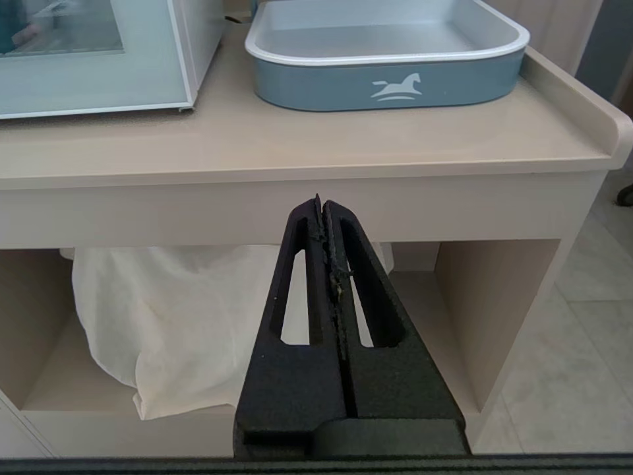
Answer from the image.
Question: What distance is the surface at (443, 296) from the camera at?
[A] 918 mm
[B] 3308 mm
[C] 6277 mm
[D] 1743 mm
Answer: A

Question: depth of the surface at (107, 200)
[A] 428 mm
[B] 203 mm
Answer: A

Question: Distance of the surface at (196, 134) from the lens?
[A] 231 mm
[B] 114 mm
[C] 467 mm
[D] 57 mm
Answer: C

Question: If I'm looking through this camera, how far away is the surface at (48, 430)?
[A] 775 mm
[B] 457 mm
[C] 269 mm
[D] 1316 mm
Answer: A

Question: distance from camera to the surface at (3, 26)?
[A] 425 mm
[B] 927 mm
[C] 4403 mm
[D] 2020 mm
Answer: A

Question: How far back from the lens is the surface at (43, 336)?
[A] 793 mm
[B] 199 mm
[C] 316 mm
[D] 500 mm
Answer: A

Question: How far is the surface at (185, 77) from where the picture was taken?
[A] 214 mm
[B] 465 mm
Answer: B

